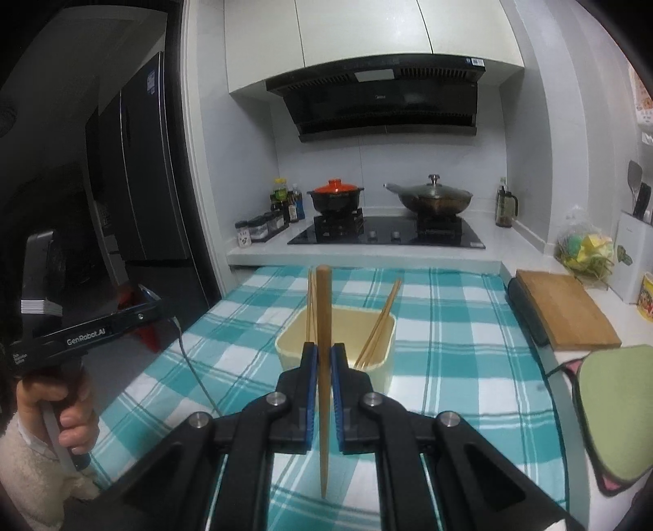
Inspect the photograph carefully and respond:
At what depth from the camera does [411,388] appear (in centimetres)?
38.0

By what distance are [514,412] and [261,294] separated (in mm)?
707

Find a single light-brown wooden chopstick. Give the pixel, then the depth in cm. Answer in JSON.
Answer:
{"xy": [323, 368], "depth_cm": 12.2}

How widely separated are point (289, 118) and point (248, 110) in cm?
26.0

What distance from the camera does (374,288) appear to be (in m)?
0.70

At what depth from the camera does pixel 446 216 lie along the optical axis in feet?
2.82

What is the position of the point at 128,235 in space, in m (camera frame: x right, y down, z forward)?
(-1.152, -0.280, 1.146)

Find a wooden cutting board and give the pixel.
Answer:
[567, 311]

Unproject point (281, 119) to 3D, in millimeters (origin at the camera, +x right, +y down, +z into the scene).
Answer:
(-228, -912, 1179)

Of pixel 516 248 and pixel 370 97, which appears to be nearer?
pixel 516 248

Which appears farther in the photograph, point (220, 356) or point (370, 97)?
point (370, 97)

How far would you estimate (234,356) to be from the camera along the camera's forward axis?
0.51m

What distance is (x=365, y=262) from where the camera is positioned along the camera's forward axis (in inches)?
31.43

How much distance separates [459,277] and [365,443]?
0.74 meters

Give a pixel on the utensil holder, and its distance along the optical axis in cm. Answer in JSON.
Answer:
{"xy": [380, 368], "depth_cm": 29.2}

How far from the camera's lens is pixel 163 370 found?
47.1 centimetres

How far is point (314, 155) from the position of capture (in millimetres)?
1232

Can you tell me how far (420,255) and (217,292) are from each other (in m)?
0.81

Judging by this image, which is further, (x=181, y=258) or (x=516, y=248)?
(x=181, y=258)

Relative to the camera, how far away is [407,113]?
88.0cm
